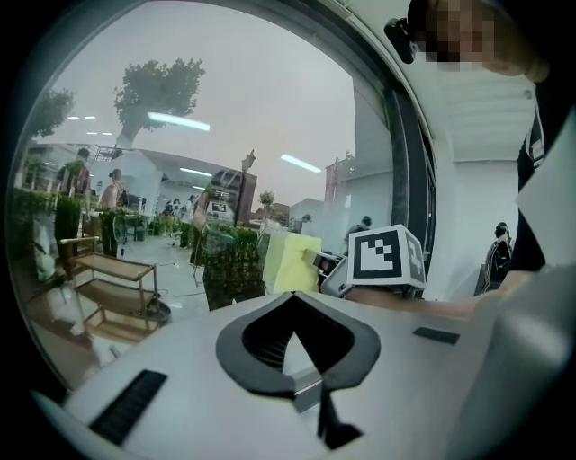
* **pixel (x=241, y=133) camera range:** 453 millimetres
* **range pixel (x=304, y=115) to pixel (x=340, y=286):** 756 millimetres
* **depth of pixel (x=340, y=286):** 145 millimetres
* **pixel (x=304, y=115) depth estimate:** 561 millimetres
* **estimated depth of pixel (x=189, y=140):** 377 millimetres
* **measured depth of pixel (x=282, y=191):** 550 millimetres
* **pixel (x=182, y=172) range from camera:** 387 millimetres
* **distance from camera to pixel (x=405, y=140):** 714 millimetres
